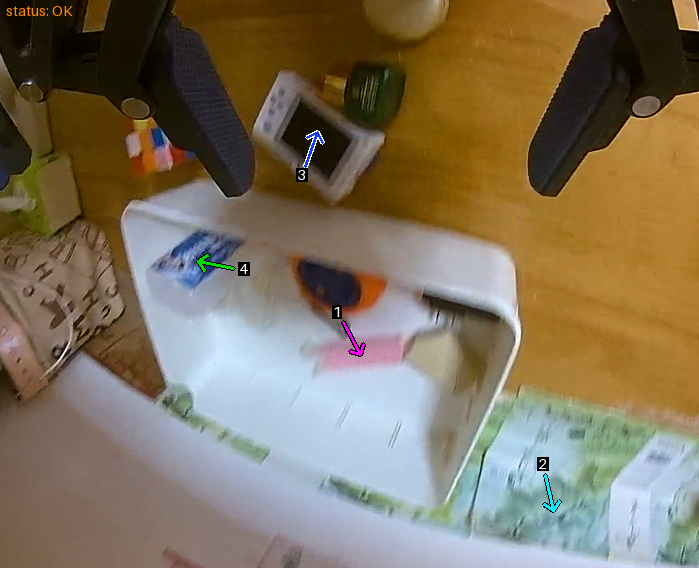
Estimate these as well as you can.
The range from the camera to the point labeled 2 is 323 millimeters.
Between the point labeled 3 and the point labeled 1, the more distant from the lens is the point labeled 1.
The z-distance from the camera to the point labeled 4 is 322 millimeters.
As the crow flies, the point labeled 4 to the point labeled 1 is 160 millimeters.
